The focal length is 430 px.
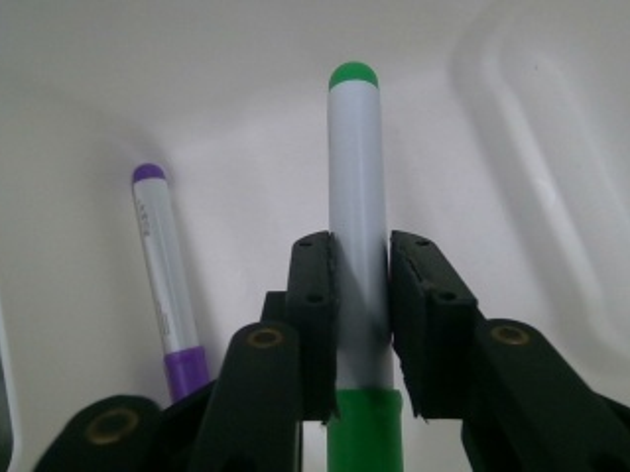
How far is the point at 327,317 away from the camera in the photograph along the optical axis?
7.6 centimetres

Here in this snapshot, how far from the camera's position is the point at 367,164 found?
4.72 inches

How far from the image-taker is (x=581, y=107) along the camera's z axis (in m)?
0.200

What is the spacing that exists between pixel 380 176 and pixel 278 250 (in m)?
0.091

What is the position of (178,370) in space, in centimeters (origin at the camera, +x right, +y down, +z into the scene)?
(-5.8, 5.8, 18.4)

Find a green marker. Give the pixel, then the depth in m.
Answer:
(355,207), 0.113 m

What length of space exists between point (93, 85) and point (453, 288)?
0.493 feet

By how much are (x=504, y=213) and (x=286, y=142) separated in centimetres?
11.0

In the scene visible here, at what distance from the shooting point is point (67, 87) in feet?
0.506

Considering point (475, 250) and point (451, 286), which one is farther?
point (475, 250)

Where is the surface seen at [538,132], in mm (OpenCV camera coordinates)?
(109, -50, 205)

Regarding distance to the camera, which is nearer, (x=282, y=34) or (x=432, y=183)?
(x=282, y=34)

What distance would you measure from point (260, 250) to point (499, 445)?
0.493 feet

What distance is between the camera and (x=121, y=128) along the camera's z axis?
187mm

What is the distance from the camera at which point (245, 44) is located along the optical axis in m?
0.168

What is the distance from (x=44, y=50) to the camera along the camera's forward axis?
0.137 m

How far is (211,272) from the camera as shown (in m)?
0.203

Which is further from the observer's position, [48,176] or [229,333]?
[229,333]
